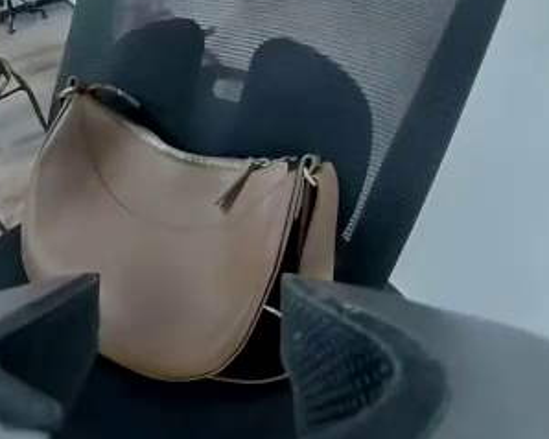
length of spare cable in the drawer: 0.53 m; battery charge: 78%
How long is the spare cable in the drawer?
The spare cable in the drawer is 0.53 m long.
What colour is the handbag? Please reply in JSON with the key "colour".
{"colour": "tan"}
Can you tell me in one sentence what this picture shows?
A tan handbag with a zip sits on a dark mesh-backed office chair, with the two dark fingers of a gripper in the foreground.
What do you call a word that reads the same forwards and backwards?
A palindrome
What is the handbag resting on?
A dark office chair
What distance is the surface at (144, 358) from the camera at? (Unit: inches) No need to be exact. Write numbers in words.
Nine inches
